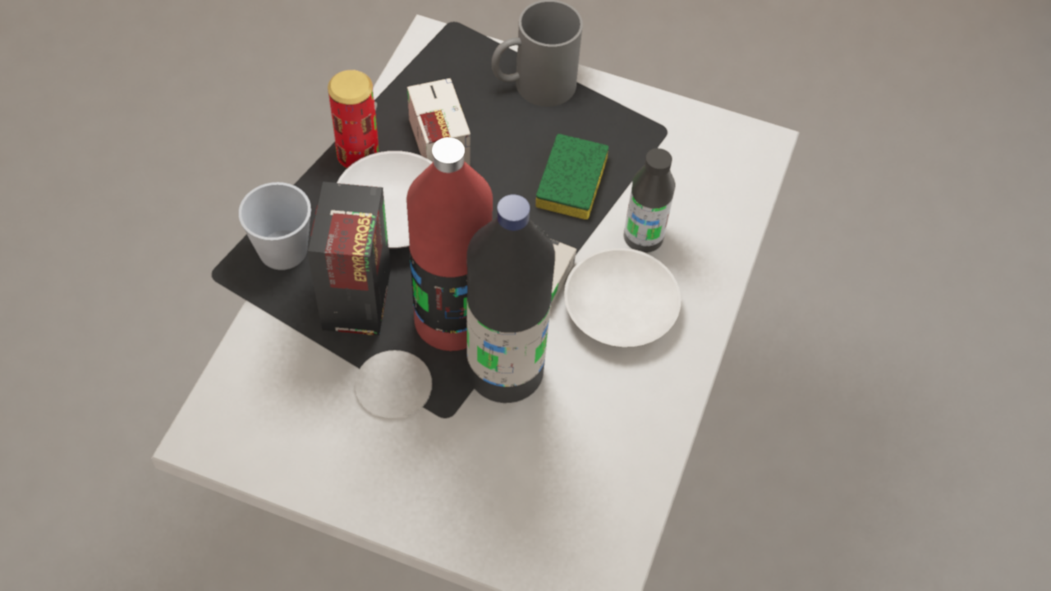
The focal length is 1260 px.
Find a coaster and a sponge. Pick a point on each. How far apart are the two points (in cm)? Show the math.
Coaster: at (393, 385), depth ≈ 142.7 cm
Sponge: at (571, 176), depth ≈ 157.0 cm
Offset across the image ≈ 32.3 cm
Depth offset = 157.0 - 142.7 = 14.3 cm
Total distance = sqrt(offset across the image^2 + depth offset^2) = sqrt(32.3^2 + 14.3^2) = 35.3 cm
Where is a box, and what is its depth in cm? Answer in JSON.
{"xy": [350, 258], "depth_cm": 133.4}
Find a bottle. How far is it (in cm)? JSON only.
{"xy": [444, 242], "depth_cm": 127.5}
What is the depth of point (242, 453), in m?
1.380
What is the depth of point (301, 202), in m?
1.483
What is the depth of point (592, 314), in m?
1.488
